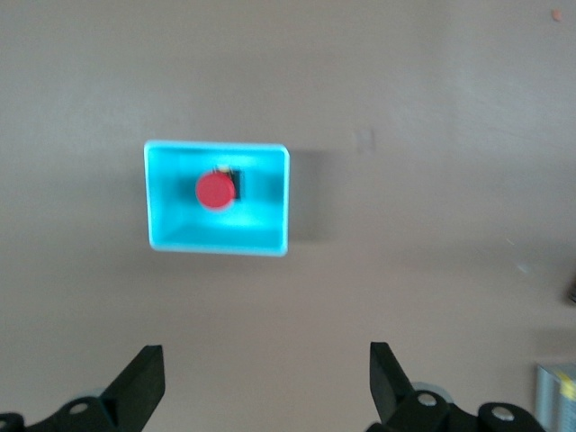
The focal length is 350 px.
What is the forward (approach-axis) distance from the jaw tips to the red button located at (216, 191)?
1. 36.3 cm
2. 18.0 cm
-> 2
How far up or down in the gripper frame must the TCP shift to be aligned with the red button located at (216, 191)?
1. up by 7.4 cm
2. down by 7.4 cm
-> 1
How far apart sideways are the gripper tips and the red button located at (216, 191), and in what direction?
1. right by 6.2 cm
2. left by 6.2 cm
-> 2
